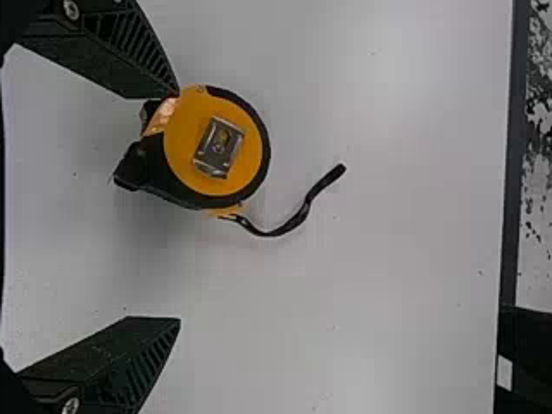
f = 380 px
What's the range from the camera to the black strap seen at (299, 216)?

The black strap seen at (299, 216) sits about 27.2 cm away.

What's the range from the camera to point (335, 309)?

Point (335, 309) sits about 30.0 cm away.

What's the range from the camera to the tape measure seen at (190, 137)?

The tape measure seen at (190, 137) sits about 21.8 cm away.

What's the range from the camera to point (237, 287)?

Point (237, 287) sits about 26.8 cm away.

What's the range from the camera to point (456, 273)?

Point (456, 273) sits about 35.6 cm away.

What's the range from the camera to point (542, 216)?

Point (542, 216) sits about 165.2 cm away.

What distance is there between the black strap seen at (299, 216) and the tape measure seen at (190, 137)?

~9.6 cm

